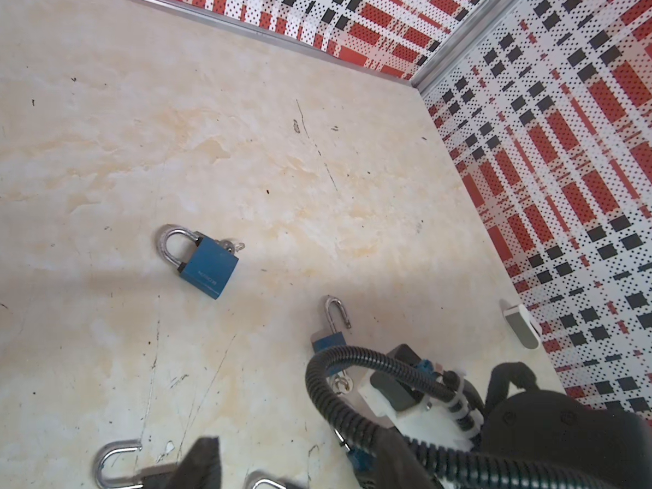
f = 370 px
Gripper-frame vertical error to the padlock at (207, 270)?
0.078 metres down.
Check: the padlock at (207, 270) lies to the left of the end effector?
Yes.
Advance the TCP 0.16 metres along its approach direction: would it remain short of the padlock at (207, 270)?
Yes.
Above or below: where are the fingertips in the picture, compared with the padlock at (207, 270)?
Below.
